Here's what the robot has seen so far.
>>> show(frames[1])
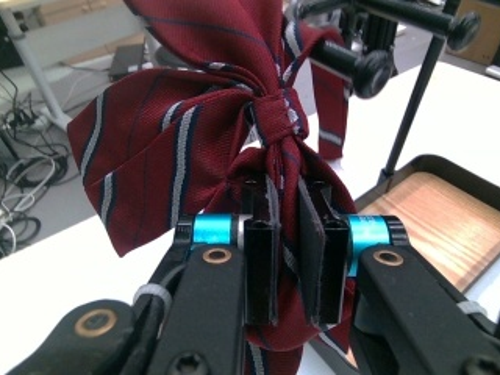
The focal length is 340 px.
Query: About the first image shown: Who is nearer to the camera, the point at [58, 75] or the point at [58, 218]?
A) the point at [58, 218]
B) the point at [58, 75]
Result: A
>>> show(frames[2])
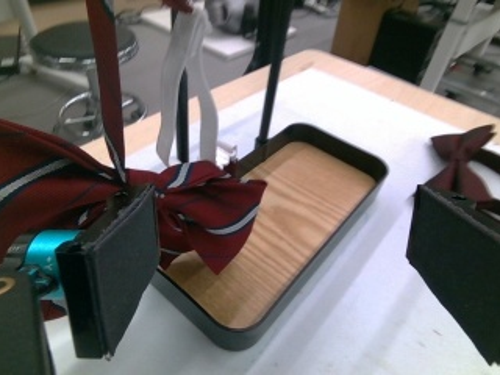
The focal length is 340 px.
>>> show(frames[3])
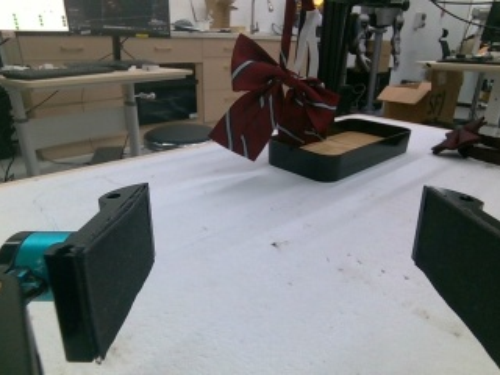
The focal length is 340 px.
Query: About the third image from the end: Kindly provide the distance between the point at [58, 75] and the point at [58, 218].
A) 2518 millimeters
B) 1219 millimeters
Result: B
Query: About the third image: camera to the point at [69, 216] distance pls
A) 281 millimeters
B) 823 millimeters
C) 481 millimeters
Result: A
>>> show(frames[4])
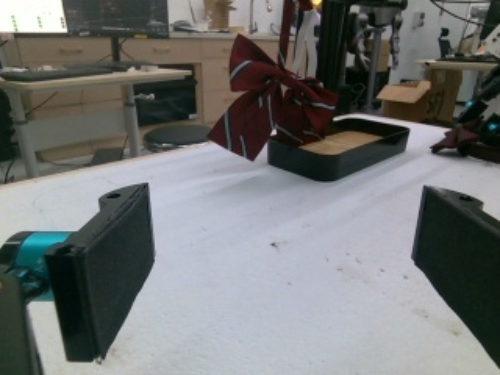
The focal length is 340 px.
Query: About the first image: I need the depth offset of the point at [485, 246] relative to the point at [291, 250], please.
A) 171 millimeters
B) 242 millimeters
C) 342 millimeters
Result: A
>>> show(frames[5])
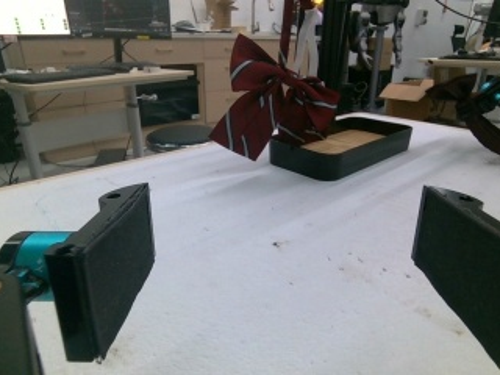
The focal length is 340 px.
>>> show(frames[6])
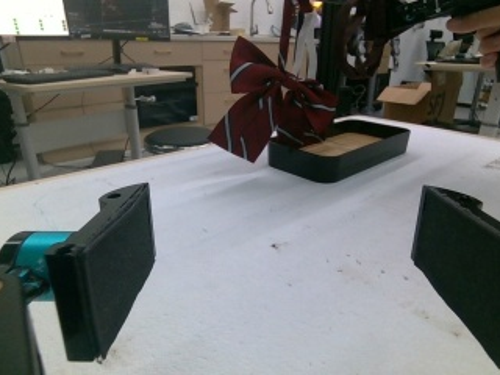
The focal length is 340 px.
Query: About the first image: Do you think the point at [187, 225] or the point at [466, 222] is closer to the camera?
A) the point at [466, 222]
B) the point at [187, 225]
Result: B
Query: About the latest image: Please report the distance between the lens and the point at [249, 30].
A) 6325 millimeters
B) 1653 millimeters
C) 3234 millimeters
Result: C
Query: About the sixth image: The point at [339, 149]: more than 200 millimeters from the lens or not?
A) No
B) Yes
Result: B
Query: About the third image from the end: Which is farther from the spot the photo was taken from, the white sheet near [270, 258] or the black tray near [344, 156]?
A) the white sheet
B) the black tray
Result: B
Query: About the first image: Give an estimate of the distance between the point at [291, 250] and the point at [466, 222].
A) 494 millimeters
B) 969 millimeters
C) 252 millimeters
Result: C
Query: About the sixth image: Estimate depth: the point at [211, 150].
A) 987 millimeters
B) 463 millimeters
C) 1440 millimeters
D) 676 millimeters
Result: B
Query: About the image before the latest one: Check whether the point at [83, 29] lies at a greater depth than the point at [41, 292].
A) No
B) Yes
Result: B
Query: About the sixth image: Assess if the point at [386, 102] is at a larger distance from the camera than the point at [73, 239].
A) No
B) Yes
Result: B
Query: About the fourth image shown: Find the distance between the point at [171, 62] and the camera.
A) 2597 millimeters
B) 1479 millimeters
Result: A
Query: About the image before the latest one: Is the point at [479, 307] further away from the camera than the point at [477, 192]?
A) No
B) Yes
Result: A
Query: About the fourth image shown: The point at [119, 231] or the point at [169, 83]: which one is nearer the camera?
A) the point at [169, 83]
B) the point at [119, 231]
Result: B
